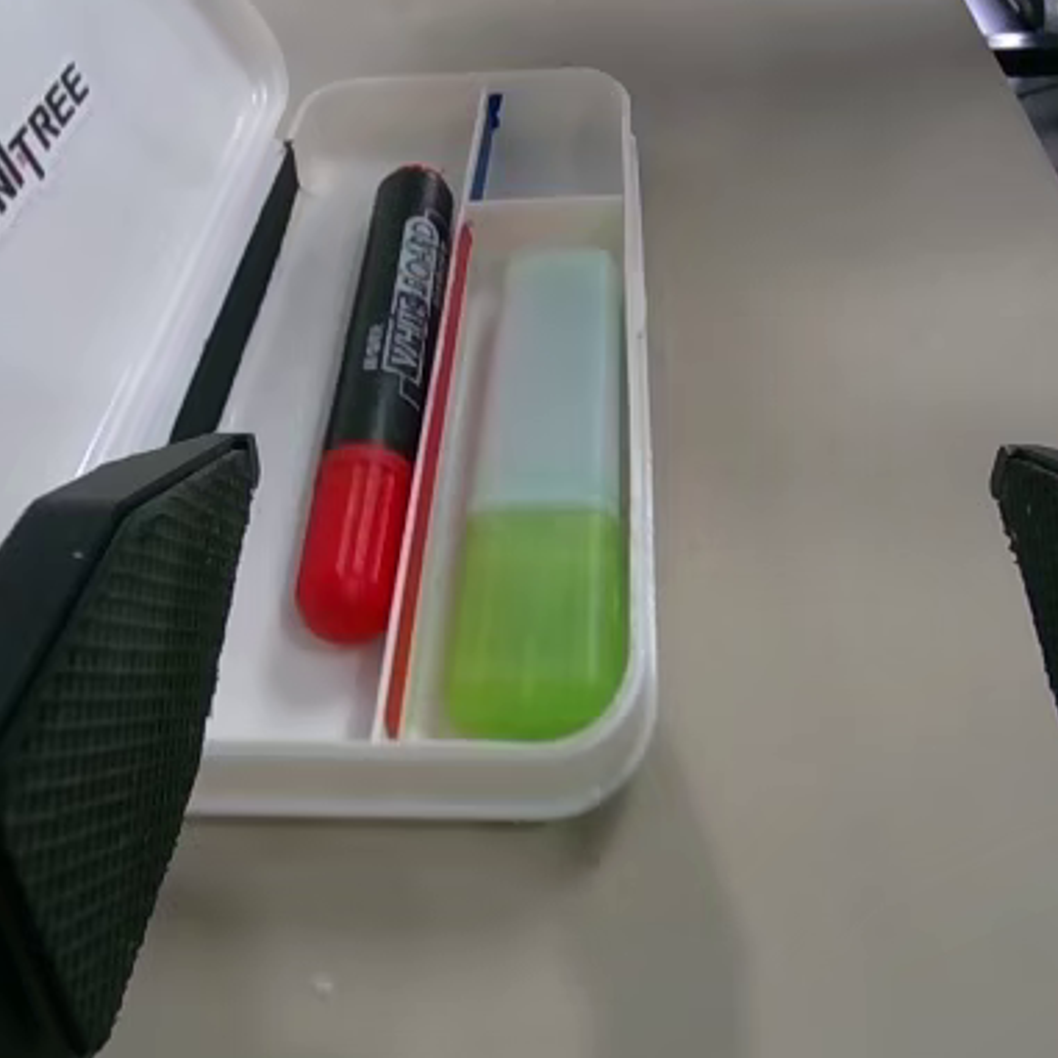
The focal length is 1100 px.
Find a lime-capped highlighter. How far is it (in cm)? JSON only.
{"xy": [540, 628], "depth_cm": 15.1}
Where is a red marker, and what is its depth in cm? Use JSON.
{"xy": [342, 578], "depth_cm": 16.2}
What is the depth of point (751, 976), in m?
0.134
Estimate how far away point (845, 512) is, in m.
0.185
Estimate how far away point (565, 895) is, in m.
0.144
